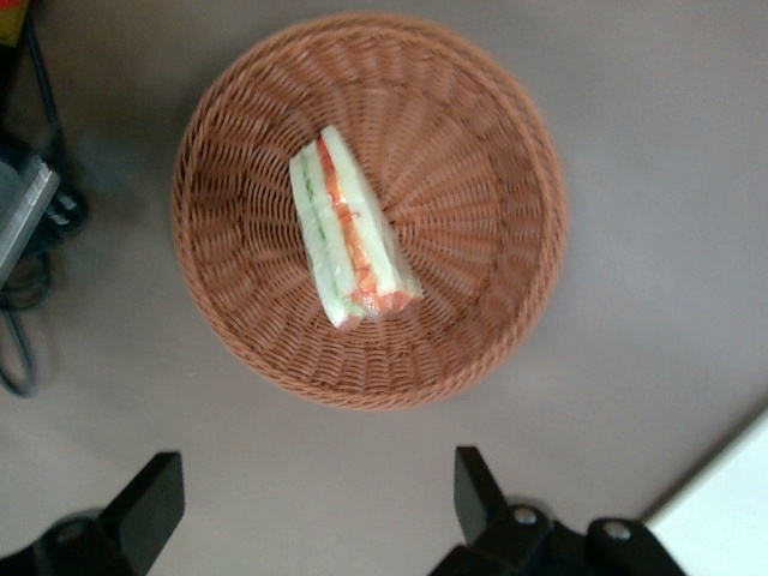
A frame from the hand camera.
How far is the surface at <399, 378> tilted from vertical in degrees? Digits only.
34
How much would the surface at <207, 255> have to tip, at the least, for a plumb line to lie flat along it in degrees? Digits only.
30
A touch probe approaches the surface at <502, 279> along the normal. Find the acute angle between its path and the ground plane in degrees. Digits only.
36
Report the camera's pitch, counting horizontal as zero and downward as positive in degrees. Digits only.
72
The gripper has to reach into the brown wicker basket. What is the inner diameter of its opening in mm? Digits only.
276
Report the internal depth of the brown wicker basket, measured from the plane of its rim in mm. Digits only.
41
